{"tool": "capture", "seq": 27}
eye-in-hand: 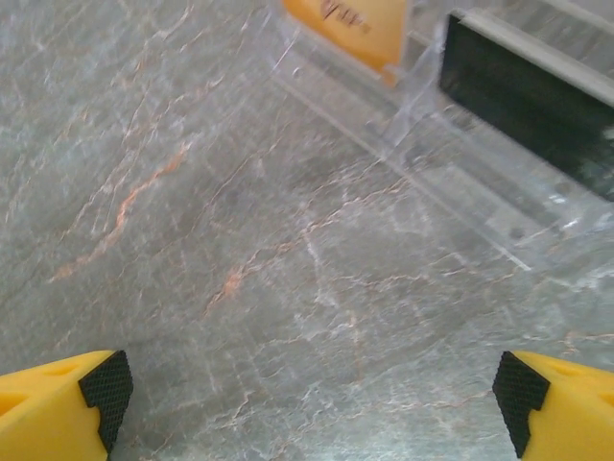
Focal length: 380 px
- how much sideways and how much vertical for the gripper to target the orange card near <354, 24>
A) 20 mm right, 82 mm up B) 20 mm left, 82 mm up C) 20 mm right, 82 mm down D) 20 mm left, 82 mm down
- A
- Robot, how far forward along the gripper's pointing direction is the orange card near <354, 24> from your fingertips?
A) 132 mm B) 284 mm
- A
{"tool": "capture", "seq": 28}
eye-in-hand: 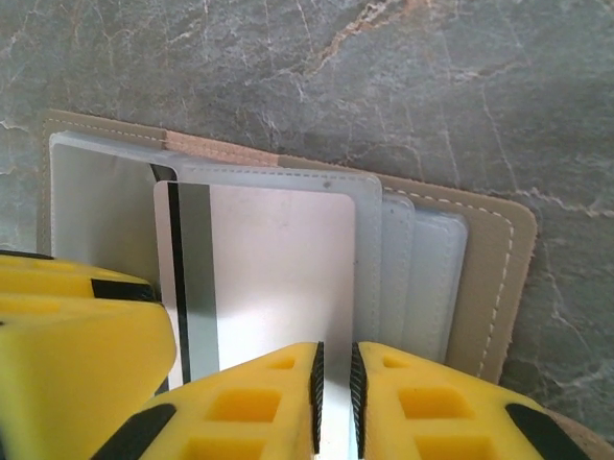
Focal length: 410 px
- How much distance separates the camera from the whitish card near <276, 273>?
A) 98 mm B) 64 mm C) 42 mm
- A
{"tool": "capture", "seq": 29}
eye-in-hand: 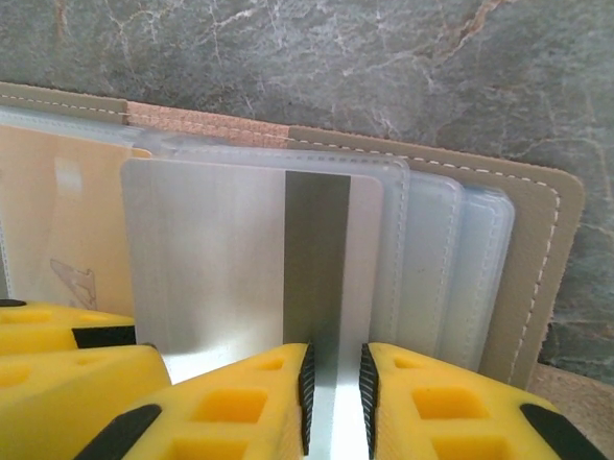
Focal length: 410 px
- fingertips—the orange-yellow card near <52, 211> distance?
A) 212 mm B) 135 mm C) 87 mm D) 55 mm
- C
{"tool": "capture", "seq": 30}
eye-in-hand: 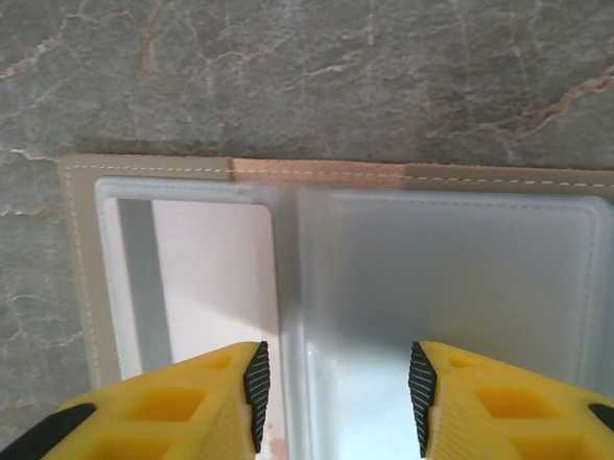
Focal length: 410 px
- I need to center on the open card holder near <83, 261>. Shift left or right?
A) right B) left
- B
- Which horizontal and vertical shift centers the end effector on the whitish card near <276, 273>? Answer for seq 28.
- 15 mm left, 15 mm up.
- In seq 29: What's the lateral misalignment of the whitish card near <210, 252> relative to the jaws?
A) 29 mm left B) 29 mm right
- A
